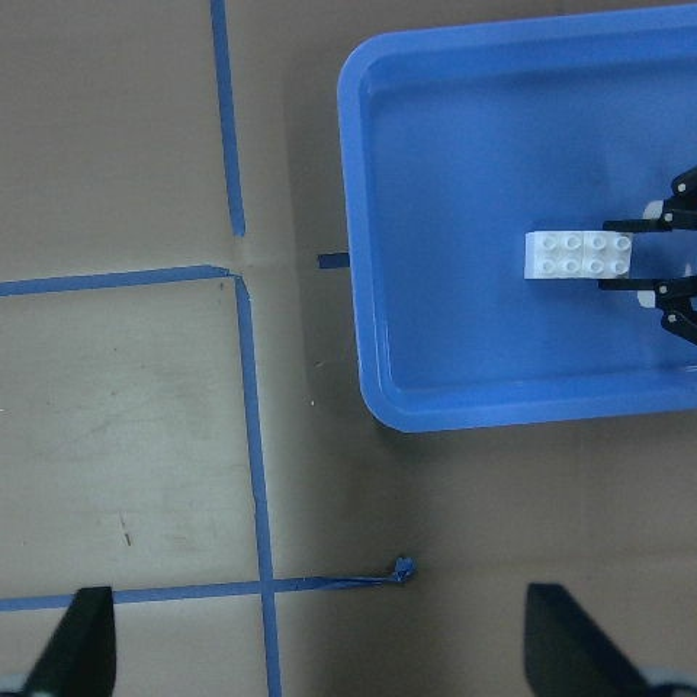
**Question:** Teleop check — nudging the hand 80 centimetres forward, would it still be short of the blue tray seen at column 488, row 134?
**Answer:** Nope

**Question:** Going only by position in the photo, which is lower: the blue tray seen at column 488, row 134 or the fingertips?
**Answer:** The fingertips

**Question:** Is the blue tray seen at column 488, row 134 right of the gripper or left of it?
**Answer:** right

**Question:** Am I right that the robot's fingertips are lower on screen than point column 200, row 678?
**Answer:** Nope

